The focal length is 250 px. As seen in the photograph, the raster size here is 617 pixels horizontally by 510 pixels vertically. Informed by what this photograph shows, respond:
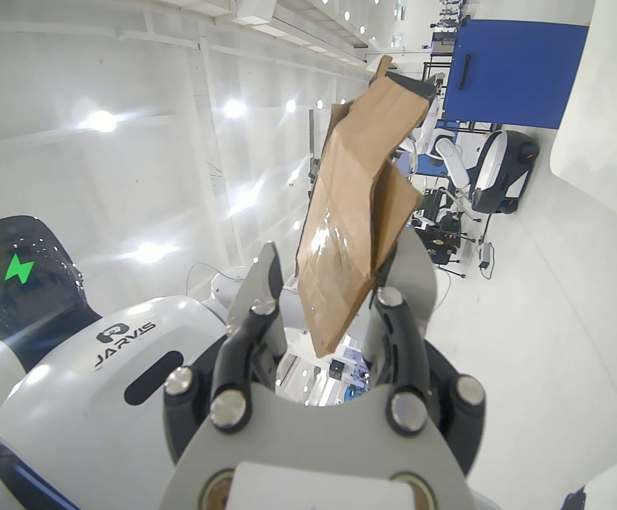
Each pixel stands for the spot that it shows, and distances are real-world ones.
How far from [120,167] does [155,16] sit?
106.14 inches

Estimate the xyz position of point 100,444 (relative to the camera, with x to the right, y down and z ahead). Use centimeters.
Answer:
(-19.8, 18.1, 22.4)

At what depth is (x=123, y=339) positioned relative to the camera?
11.54 inches

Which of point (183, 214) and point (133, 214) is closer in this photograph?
point (133, 214)

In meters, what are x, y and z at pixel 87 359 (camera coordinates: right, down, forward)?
(-0.247, 0.118, 0.269)

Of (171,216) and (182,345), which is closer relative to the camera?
(182,345)

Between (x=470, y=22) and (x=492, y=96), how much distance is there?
34.3 centimetres

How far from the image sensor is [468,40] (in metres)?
0.990

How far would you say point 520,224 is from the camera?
1.682 meters

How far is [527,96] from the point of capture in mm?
989

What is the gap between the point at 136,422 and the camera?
24.9 cm

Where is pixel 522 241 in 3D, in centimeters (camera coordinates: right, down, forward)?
(149.7, -9.0, 160.7)

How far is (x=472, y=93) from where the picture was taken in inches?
42.88

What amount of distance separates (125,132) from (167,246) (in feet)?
7.538

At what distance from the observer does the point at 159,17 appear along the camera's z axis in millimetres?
3822

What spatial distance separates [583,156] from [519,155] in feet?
5.573

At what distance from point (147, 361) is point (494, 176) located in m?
2.248

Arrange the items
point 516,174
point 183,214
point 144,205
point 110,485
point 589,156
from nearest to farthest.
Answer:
point 110,485 < point 589,156 < point 516,174 < point 144,205 < point 183,214

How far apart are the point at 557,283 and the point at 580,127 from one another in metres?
1.226

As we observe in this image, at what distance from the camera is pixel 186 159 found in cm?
502.1

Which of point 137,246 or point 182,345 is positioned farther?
point 137,246

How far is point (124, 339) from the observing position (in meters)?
0.293

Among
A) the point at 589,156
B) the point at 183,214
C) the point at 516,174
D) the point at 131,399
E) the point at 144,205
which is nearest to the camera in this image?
the point at 131,399
